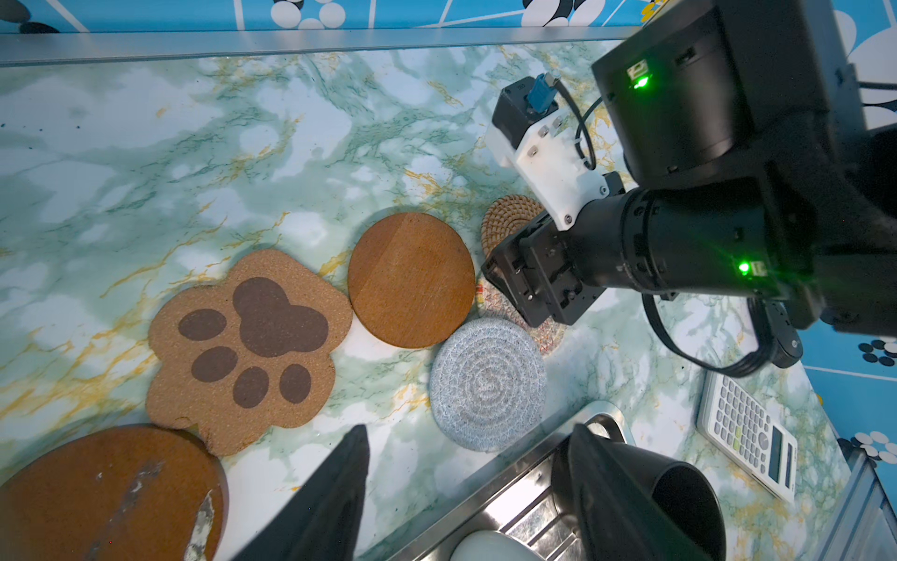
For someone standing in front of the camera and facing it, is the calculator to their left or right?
left
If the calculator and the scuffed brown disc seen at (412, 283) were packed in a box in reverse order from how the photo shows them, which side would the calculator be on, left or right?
left
